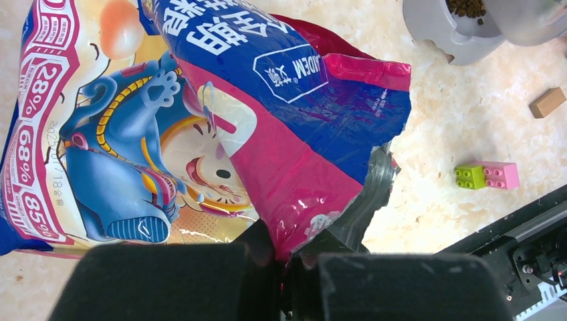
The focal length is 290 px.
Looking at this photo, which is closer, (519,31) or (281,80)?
(281,80)

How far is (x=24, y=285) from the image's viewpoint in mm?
336

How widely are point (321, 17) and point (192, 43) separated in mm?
320

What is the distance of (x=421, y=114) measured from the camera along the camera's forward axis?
0.416 meters

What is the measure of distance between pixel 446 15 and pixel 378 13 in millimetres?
85

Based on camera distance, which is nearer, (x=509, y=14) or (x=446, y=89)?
(x=509, y=14)

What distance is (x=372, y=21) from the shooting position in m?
0.397

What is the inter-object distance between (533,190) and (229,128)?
1.796 ft

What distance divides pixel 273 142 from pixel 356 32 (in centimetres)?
35.7

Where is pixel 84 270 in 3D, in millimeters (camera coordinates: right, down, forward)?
(-24, 13, 34)

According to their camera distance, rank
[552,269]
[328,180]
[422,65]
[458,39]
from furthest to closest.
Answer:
[552,269] → [422,65] → [458,39] → [328,180]

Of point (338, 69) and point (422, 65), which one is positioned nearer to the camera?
point (338, 69)

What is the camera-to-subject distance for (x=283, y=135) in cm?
9.6

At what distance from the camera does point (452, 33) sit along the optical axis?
370 millimetres

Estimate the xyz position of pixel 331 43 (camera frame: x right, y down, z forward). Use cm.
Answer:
(2.9, -7.8, 19.2)

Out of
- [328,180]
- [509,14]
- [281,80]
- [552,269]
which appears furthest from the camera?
[552,269]

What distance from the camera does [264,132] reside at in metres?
0.097

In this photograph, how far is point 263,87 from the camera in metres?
0.108

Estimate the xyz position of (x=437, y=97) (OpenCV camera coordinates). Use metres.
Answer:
(0.218, -0.092, 0.419)

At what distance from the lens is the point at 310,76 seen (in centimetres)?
13.6

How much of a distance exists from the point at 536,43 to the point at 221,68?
1.189ft

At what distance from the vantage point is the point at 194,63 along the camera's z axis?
0.354ft

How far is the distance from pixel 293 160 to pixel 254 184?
14 millimetres
